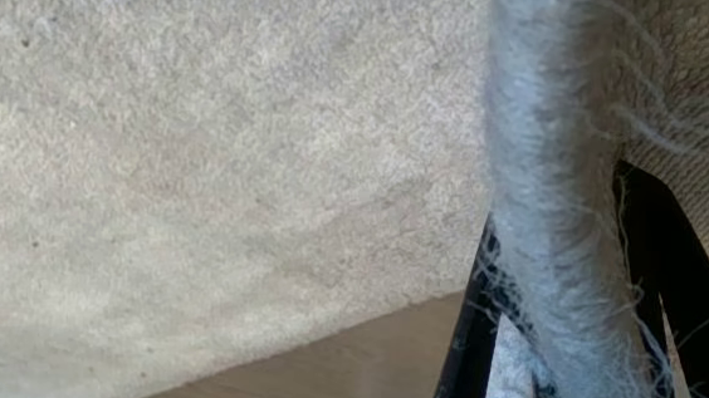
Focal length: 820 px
1. How far off is the surface at (283, 67) from whoever took this picture? I need it in cm. Answer in JSON.
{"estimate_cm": 35.5}
2. What's the depth to the surface at (259, 357)? I need it in cm. Answer in JSON.
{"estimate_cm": 70.1}
3. The surface at (24, 265) and the surface at (259, 357): distance? I need it in cm. Answer in JSON.
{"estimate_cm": 20.1}
4. depth from camera for the surface at (11, 139)
I need it in cm. Answer in JSON.
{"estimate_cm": 43.9}
5. What depth does the camera see the surface at (109, 224) at? I need it in cm. Answer in JSON.
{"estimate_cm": 51.2}
6. How far is it from the surface at (109, 224) over to the surface at (289, 127)? I need it in cm. Answer in JSON.
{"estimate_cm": 16.9}
7. How far away does the surface at (387, 330) sit from the point where this was shot? I need it in cm. Answer in JSON.
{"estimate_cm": 64.3}
8. depth of the surface at (24, 265)
I need it in cm. Answer in JSON.
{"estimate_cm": 58.3}
